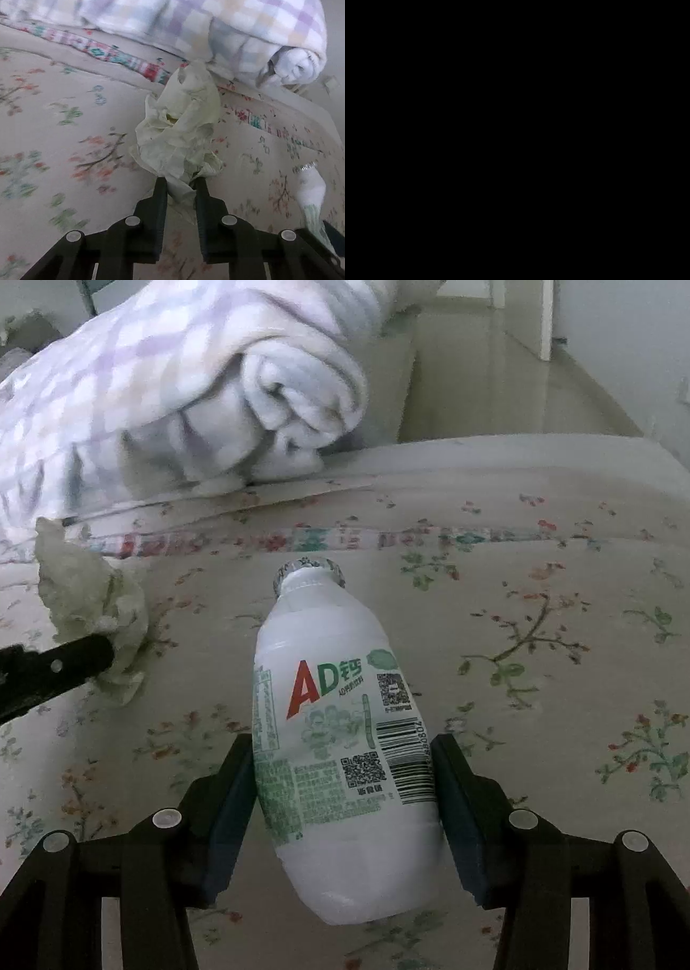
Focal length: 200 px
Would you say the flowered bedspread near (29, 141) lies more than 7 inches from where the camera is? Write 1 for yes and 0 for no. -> 0
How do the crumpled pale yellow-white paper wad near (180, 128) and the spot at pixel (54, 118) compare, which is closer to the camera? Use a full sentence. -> In the depth comparison of the crumpled pale yellow-white paper wad near (180, 128) and the spot at pixel (54, 118), the closer one is the crumpled pale yellow-white paper wad near (180, 128).
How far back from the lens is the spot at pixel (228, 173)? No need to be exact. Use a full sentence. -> The range from the camera to the spot at pixel (228, 173) is 7 inches.
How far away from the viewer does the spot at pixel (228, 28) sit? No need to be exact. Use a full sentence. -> The camera is separated from the spot at pixel (228, 28) by 6 inches.
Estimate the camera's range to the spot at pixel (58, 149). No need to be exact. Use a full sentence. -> The spot at pixel (58, 149) appears at a camera distance of 5 inches.
